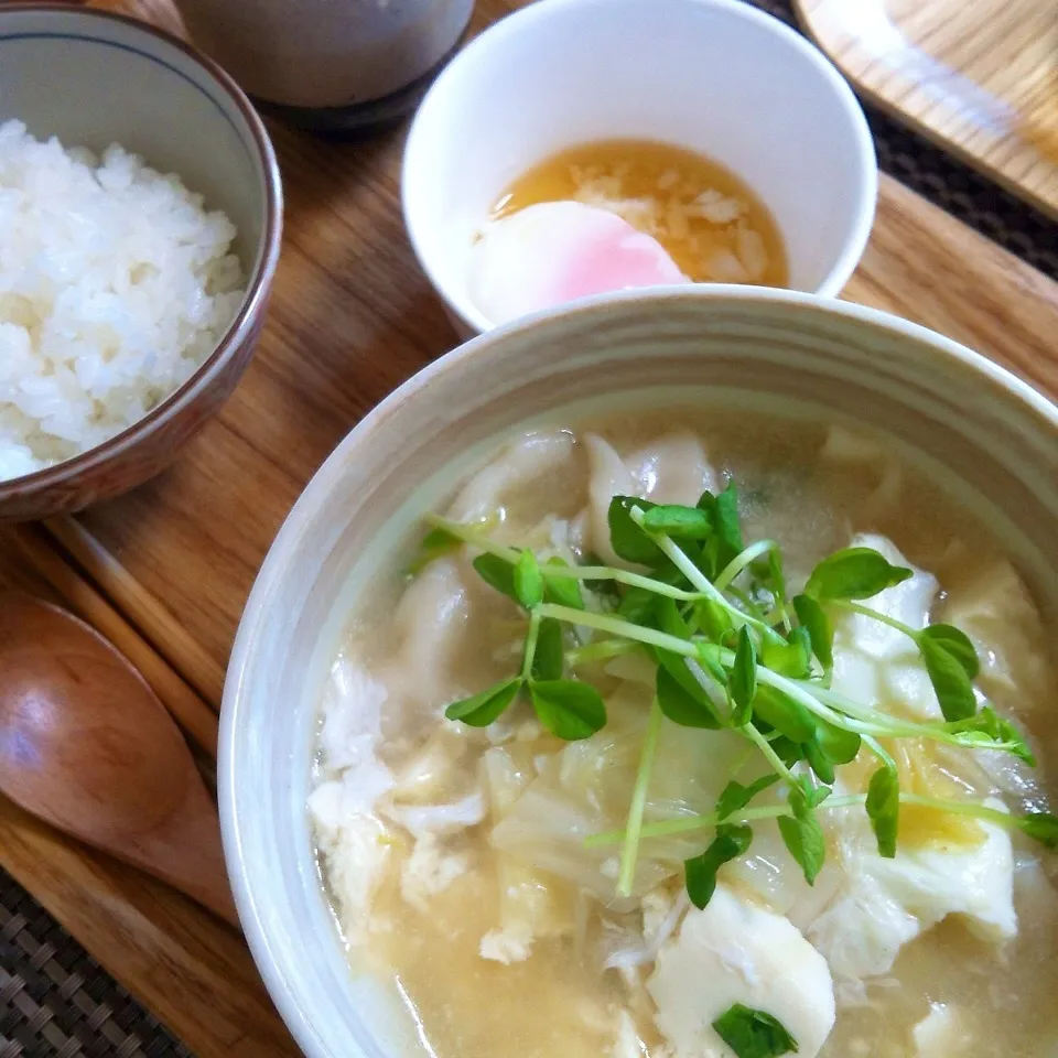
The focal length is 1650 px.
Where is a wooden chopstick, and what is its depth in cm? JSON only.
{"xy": [141, 608], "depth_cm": 33.5}
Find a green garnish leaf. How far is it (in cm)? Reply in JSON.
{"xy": [681, 670], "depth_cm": 26.2}
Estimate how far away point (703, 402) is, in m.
0.30
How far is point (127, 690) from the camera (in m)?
0.33
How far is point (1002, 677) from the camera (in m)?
0.28
